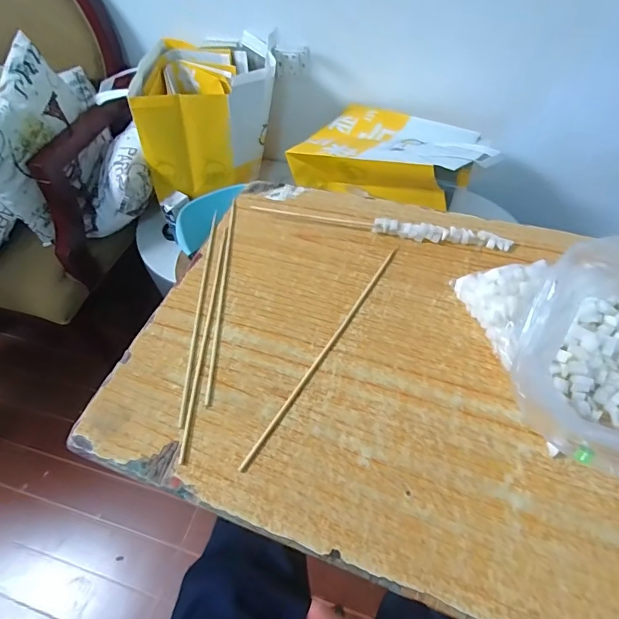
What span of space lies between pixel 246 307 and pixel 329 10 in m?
0.95

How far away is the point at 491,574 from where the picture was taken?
305 mm

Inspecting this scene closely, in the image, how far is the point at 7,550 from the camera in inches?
42.37

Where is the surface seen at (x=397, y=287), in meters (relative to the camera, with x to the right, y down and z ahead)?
(0.096, -0.024, 0.466)

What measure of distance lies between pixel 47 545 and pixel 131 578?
0.781 feet

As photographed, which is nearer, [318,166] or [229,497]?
[229,497]

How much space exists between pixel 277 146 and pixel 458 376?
971mm

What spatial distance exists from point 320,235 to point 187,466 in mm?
300

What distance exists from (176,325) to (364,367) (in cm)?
20.5

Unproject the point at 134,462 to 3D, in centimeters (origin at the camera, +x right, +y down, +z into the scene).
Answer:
(-15.3, 13.3, 37.3)

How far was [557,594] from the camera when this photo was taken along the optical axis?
0.969 feet

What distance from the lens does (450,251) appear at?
1.617 ft

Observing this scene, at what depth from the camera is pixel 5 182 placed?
0.89m

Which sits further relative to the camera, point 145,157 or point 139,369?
point 145,157

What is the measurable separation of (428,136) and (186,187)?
579 millimetres

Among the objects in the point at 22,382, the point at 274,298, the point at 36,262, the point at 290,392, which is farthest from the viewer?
the point at 22,382

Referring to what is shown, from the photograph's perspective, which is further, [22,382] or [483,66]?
[22,382]

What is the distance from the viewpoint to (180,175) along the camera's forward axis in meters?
1.02

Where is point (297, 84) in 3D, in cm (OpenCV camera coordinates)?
(-3.0, -57.4, 109.5)

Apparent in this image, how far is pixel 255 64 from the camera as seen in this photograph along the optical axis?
105.2 cm

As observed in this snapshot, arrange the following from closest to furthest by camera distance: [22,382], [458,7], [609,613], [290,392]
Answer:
[609,613], [290,392], [458,7], [22,382]

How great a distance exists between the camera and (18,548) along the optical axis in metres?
1.08

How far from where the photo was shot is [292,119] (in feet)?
3.77
